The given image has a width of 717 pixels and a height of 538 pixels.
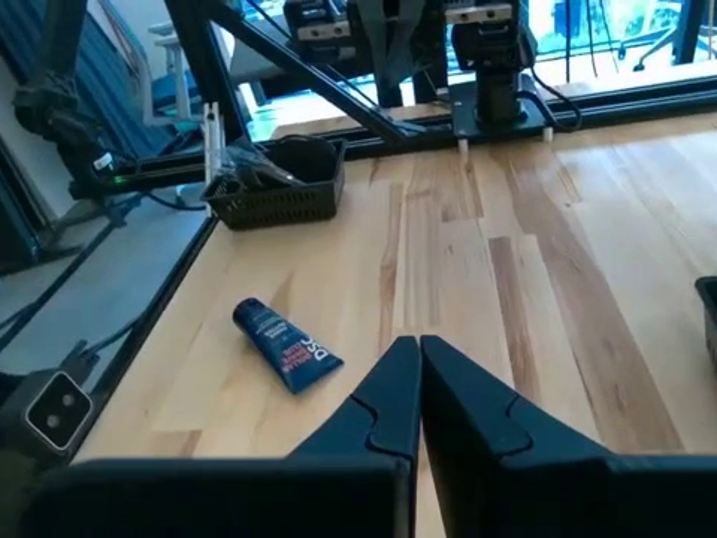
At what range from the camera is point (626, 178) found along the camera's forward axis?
19.59 inches

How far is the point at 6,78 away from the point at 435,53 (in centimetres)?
277.8

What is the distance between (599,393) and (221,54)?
56.4cm

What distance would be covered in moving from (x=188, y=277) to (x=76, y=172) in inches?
13.99

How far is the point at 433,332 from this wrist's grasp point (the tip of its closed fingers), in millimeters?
278

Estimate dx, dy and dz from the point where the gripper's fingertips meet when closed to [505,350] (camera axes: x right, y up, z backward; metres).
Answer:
(0.093, -0.041, -0.243)

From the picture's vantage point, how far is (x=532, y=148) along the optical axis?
23.33 inches

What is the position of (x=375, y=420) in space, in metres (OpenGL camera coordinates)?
(0.002, -0.021, -0.066)

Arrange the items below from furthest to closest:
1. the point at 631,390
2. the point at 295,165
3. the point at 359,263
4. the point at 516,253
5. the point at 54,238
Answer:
the point at 54,238 → the point at 295,165 → the point at 359,263 → the point at 516,253 → the point at 631,390

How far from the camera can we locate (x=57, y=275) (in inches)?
91.66

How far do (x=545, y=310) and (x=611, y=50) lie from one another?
349.2 centimetres

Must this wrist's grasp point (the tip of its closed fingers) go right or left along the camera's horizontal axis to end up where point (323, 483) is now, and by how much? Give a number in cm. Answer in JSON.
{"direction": "left", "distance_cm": 1.8}

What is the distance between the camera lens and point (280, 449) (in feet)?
1.066

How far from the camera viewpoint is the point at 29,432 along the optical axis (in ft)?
1.075

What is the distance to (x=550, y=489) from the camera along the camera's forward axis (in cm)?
4.4

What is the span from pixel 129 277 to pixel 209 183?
1.829 meters

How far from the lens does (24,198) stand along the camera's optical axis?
2.470 meters

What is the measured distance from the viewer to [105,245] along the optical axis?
248.8 cm

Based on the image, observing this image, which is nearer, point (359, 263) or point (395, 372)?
point (395, 372)

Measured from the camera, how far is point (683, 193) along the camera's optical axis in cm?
45.8

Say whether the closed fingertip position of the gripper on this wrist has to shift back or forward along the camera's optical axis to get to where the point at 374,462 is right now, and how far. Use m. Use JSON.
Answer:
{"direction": "back", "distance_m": 0.074}

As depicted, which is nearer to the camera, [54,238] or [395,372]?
[395,372]

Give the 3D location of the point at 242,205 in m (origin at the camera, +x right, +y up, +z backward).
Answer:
(-0.128, 0.070, -0.543)

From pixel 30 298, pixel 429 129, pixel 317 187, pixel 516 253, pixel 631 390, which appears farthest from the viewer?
pixel 30 298

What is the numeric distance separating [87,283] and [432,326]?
221.7 centimetres

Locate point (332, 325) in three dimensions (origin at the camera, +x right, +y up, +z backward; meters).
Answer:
(-0.022, -0.047, -0.412)

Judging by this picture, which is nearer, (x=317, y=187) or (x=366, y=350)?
(x=366, y=350)
